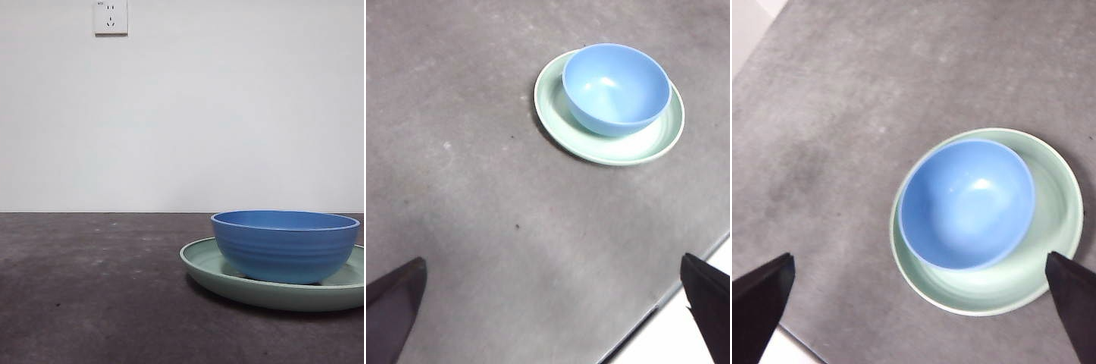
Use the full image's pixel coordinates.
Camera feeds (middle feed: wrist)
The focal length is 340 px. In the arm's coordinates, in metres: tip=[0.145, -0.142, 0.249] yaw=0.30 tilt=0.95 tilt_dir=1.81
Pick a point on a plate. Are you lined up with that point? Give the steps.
Plate: pixel (641, 147)
Where the gripper would land if lowered vertically: (534, 356)
Gap right in the image ≈ 0.132 m
Gap up in the image ≈ 0.243 m
Image right, in the arm's axes = (cos(yaw), sin(yaw)) = (cos(0.30), sin(0.30)) = (0.955, 0.296)
Image up, in the arm's axes = (-sin(yaw), cos(yaw)) = (-0.296, 0.955)
Move = gap right * image right + gap up * image up = 0.132 * (0.955, 0.296) + 0.243 * (-0.296, 0.955) = (0.054, 0.271) m
Goal = tip + move = (0.145, -0.142) + (0.054, 0.271) = (0.199, 0.129) m
Length of the move = sqrt(0.054^2 + 0.271^2) = 0.276 m
Lined up (within 0.02 m)? 0.276 >= 0.02, so no
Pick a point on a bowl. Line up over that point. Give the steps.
Bowl: pixel (615, 88)
Where the gripper would land if lowered vertically: (534, 356)
Gap right in the image ≈ 0.104 m
Gap up in the image ≈ 0.338 m
Image right, in the arm's axes = (cos(yaw), sin(yaw)) = (cos(0.30), sin(0.30)) = (0.955, 0.296)
Image up, in the arm's axes = (-sin(yaw), cos(yaw)) = (-0.296, 0.955)
Move = gap right * image right + gap up * image up = 0.104 * (0.955, 0.296) + 0.338 * (-0.296, 0.955) = (-0.001, 0.354) m
Goal = tip + move = (0.145, -0.142) + (-0.001, 0.354) = (0.144, 0.212) m
Length of the move = sqrt((-0.001)^2 + 0.354^2) = 0.354 m
Lined up already (within 0.02 m)? 0.354 >= 0.02, so no
